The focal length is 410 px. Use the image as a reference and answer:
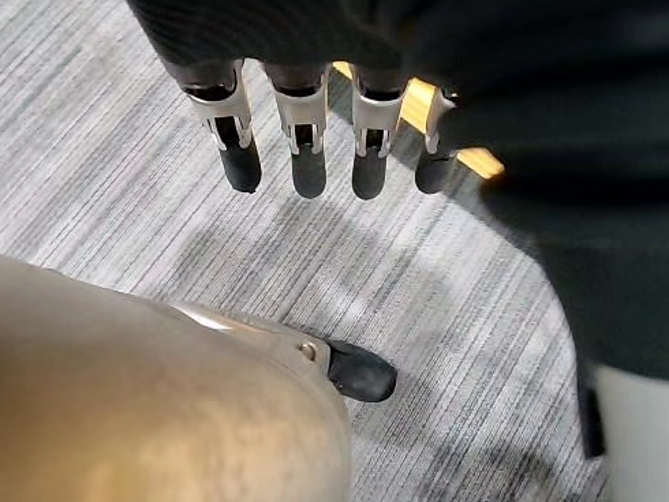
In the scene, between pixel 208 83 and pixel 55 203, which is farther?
pixel 55 203

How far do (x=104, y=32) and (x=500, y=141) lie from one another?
2.292ft

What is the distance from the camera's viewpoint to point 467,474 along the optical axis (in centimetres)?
53.3

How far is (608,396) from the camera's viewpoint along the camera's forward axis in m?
0.070

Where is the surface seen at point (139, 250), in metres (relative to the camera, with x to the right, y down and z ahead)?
(-0.256, 0.000, 0.543)

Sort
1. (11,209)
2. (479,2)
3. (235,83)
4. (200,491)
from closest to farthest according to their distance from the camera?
(479,2), (200,491), (235,83), (11,209)

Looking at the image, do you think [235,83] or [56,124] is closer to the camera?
[235,83]

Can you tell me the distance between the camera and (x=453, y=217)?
0.594m

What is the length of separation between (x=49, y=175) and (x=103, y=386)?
579 millimetres

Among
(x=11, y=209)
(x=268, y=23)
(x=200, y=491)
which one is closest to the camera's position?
(x=268, y=23)

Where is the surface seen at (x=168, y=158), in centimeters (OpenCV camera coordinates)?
(-22.7, -12.6, 56.9)

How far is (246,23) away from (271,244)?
49.1cm

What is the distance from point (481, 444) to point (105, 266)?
0.545 meters

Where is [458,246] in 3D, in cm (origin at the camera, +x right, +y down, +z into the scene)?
(17.6, -0.6, 58.7)

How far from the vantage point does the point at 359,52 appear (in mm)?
84

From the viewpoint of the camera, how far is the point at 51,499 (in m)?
0.067

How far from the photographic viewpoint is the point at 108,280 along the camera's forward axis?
1.744ft

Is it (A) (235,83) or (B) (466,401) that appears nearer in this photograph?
(A) (235,83)

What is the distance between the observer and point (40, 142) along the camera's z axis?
0.557m

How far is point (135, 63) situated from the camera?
589mm

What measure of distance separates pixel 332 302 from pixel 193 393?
446 mm

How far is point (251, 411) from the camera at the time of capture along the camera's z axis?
4.77 inches

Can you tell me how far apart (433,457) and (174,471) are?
0.518m
